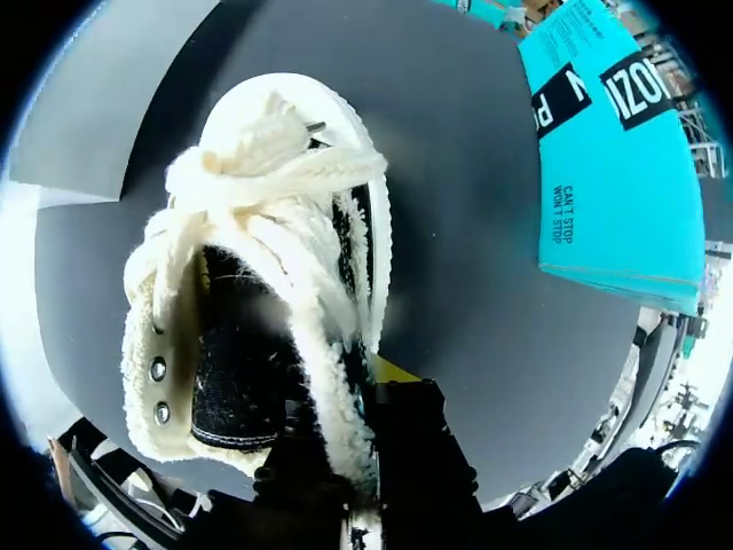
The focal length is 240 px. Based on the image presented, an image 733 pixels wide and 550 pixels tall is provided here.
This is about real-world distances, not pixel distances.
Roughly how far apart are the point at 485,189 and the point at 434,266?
73 millimetres

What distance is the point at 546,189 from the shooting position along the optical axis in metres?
0.159

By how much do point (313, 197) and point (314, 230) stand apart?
14 millimetres

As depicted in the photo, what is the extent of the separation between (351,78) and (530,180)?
17.1 cm

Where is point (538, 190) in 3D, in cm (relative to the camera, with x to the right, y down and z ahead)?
(15.3, -7.3, 16.7)

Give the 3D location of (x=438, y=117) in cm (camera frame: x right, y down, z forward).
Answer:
(5.3, -11.8, 15.1)

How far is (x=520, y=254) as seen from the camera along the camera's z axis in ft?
0.560

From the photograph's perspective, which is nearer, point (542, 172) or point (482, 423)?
point (542, 172)

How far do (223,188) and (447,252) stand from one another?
142 mm

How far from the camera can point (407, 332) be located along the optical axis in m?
0.165

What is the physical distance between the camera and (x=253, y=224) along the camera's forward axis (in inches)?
2.61

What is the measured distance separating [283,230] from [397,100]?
0.489ft

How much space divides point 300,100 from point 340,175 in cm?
4.7

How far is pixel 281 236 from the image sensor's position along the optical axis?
0.217 ft

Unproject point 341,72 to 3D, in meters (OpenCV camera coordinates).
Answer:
(-0.020, -0.154, 0.139)

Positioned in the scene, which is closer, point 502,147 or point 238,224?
point 238,224

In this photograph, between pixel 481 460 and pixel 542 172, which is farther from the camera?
pixel 481 460

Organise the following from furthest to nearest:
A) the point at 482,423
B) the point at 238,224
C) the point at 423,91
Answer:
the point at 482,423
the point at 423,91
the point at 238,224

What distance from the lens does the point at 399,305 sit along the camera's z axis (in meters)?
0.162

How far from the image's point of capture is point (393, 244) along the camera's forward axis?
157 mm

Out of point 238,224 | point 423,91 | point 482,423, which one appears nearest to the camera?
point 238,224

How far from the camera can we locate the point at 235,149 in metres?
0.065

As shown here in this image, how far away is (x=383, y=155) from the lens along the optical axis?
0.150 m
